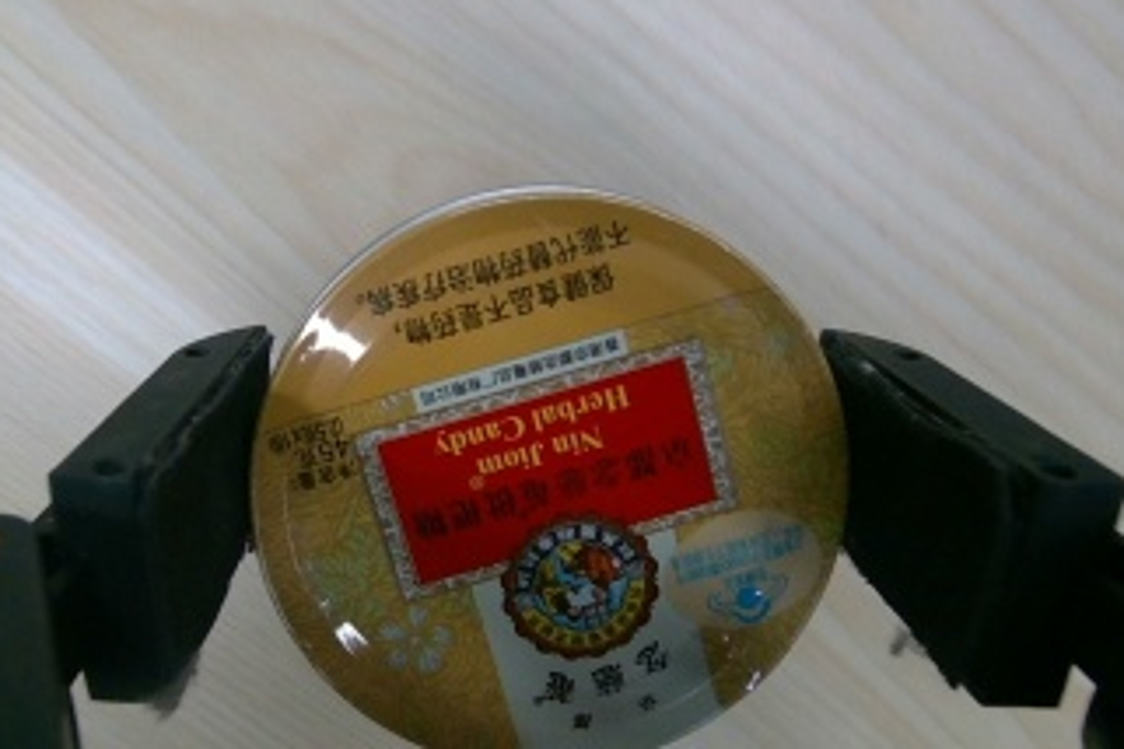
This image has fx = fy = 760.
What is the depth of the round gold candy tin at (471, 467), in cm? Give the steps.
True size: about 6.0 cm
Opposite edges: (257, 467), (845, 467)
Size in pixels = 845 - 257 = 588 px
Depth = focal length * true size / size in pixels = 760 * 6.0 / 588 = 7.8 cm
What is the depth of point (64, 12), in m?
0.144
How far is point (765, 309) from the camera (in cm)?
7.6
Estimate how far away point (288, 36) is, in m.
0.148
